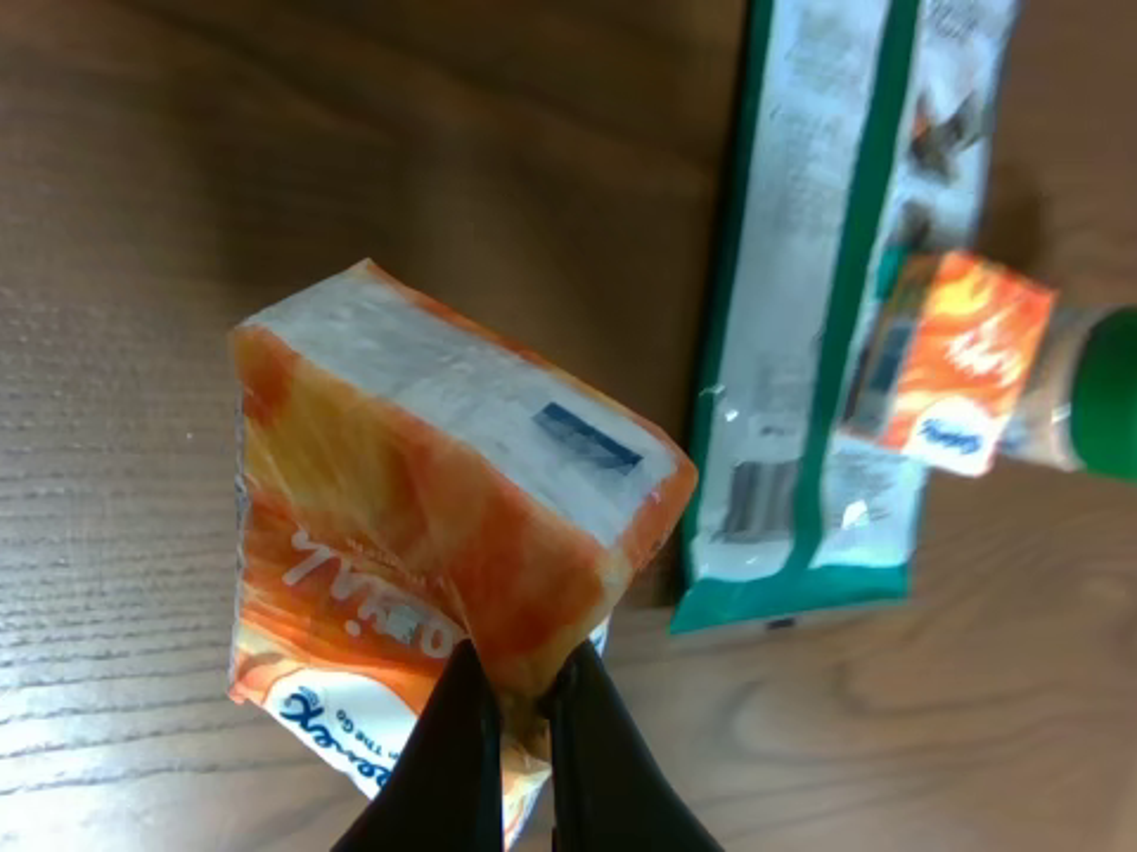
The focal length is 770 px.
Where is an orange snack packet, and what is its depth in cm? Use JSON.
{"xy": [962, 320], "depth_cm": 27.8}
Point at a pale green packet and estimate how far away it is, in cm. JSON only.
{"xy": [858, 178], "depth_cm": 27.4}
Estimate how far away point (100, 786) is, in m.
0.195
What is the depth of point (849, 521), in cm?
30.5
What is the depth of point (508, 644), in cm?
8.1
